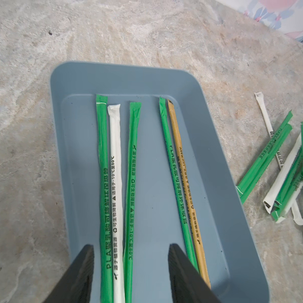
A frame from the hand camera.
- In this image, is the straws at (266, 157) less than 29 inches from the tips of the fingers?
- Yes.
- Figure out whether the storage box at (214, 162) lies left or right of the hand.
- Right.
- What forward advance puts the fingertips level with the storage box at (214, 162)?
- About 4.8 inches.
